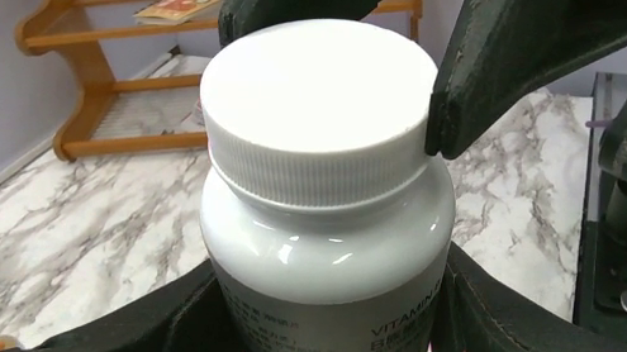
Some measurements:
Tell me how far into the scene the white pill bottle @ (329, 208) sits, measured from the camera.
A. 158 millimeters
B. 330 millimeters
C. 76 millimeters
C
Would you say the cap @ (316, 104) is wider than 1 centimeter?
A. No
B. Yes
B
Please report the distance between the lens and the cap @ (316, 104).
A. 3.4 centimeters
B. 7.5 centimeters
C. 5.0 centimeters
B
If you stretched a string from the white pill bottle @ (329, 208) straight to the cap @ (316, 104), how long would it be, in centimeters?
1.6 centimeters
